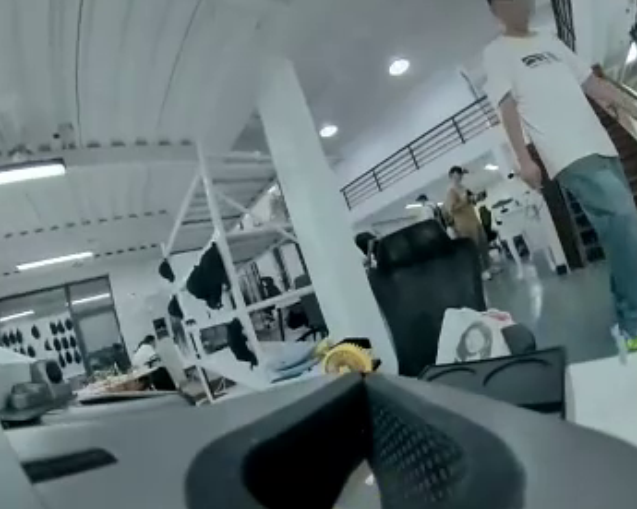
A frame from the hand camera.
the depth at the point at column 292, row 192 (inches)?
66.1 in
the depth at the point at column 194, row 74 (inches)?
78.9 in
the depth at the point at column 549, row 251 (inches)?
84.7 in
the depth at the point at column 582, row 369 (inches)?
10.9 in
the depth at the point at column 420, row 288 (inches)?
45.5 in
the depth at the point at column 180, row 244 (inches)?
110.5 in
